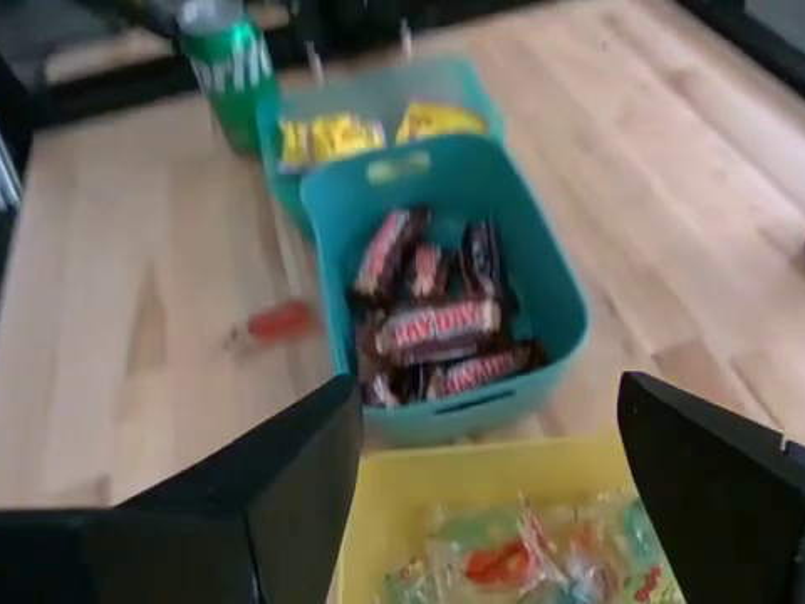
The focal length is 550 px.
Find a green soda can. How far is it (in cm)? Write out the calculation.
Position in the image: (222, 39)
Endpoints: (202, 87), (268, 54)
Span in pixels = √((268 - 202)² + (87 - 54)²) = 74 px
Physical span ≈ 6.2 cm
Depth = focal length · physical span / span in pixels = 550 · 6.2 / 74 = 46.1 cm
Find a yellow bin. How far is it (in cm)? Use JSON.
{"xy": [560, 468], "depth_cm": 28.2}
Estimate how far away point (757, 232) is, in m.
0.418
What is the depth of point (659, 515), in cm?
8.9
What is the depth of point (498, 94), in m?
0.552
